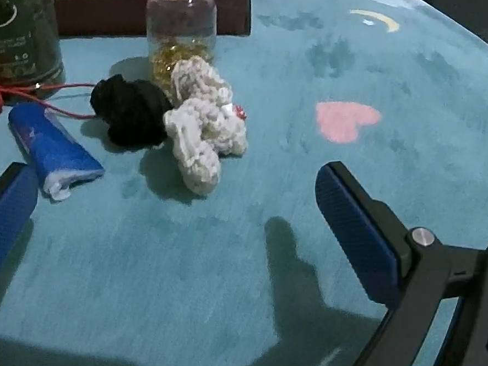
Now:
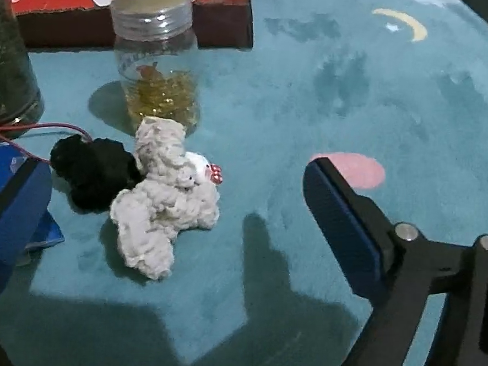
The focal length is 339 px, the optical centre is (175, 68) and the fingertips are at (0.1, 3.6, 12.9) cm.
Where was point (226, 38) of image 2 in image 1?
[228, 23]
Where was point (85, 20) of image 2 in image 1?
[102, 6]
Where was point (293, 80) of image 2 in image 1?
[289, 53]
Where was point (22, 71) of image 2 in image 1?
[51, 38]
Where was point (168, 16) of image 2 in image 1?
out of view
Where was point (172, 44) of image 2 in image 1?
[196, 4]
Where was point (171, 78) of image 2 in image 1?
[189, 43]
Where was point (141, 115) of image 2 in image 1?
[167, 71]
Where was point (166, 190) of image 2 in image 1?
[210, 105]
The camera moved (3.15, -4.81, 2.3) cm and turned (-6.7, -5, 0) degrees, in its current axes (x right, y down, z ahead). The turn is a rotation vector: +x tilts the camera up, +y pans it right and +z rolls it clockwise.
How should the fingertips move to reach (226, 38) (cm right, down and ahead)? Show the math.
Same point in image 1: (228, 23)
Lens distortion: small
Without the rotation = (228, 23) rotated by (6.7, 5, 0) degrees = (260, -19)
Disparity in y = -19 - 38 = -57 px
Pixels from centre = -19 - 68 = -87 px
Depth = (focal length * move down - pixels from centre * move ahead) / disparity = (339 * (-4.81) - (-87) * 2.3) / (-57) = (-1630.59 - (-200.1)) / (-57) = -1430.49 / (-57) = 25.1 cm
Right of the camera = (x - centre x) * depth / focal length = (226 - 175) * 25.1 / 339 = 3.8 cm
Down from the camera = (y - centre y) * depth / focal length = (38 - 68) * 25.1 / 339 = -2.2 cm
Offset = (right, down, depth) - fingertips = (3.8, -2.2, 25.1) - (0.1, 3.6, 12.9) = (3.7, -5.8, 12.2) cm
Between the fingers? no
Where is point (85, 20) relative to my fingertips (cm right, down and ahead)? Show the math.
Same point in image 1: (102, 6)
Lens distortion: small
Without the rotation = (102, 6) rotated by (6.7, 5, 0) degrees = (131, -35)
Disparity in y = -35 - 20 = -55 px
Pixels from centre = -35 - 68 = -103 px
Depth = (focal length * move down - pixels from centre * move ahead) / disparity = (339 * (-4.81) - (-103) * 2.3) / (-55) = (-1630.59 - (-236.9)) / (-55) = -1393.69 / (-55) = 25.3 cm
Right of the camera ~ -7.0 cm
Down from the camera ~ -3.7 cm
Offset = (right, down, depth) - fingertips = (-7.0, -3.7, 25.3) - (0.1, 3.6, 12.9) = (-7.1, -7.3, 12.4) cm
Between the fingers? no
